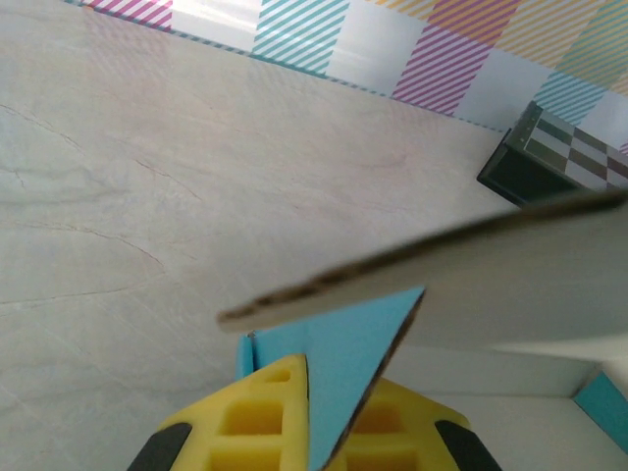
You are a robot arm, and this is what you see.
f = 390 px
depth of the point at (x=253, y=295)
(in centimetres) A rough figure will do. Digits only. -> 20
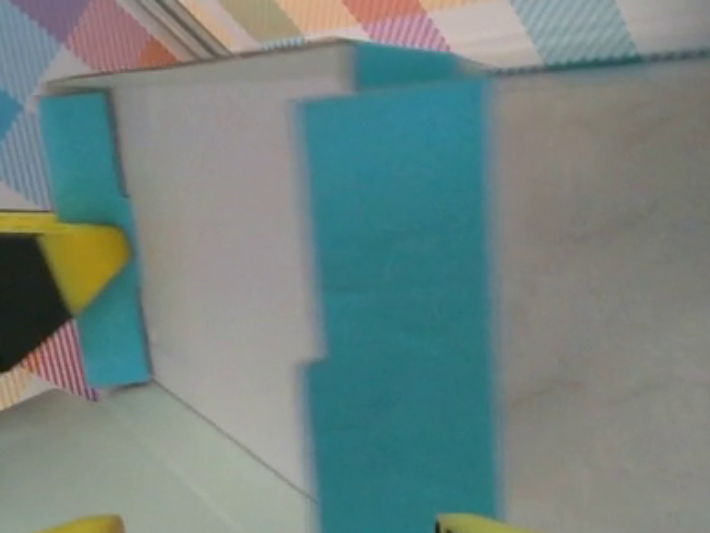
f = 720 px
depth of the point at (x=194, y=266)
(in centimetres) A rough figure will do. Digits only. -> 25
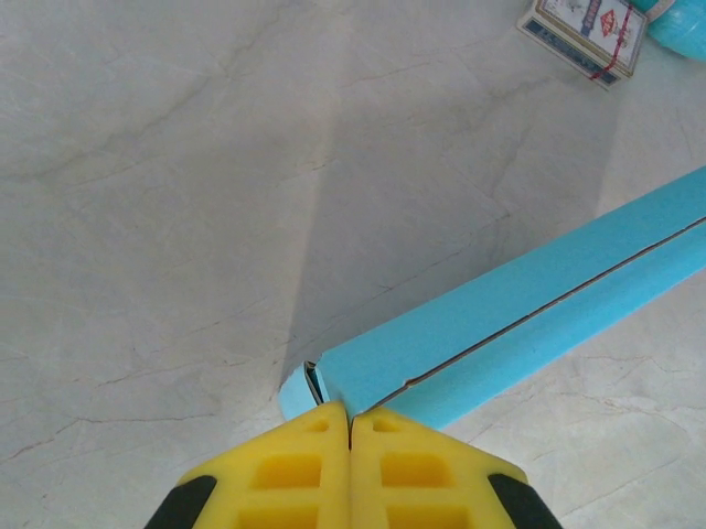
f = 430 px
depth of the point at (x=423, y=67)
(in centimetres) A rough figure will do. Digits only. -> 28
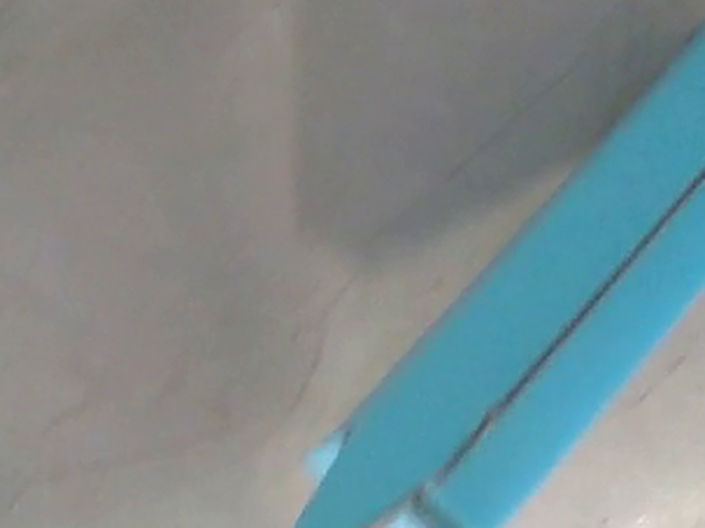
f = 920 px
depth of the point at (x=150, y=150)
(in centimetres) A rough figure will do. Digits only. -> 29
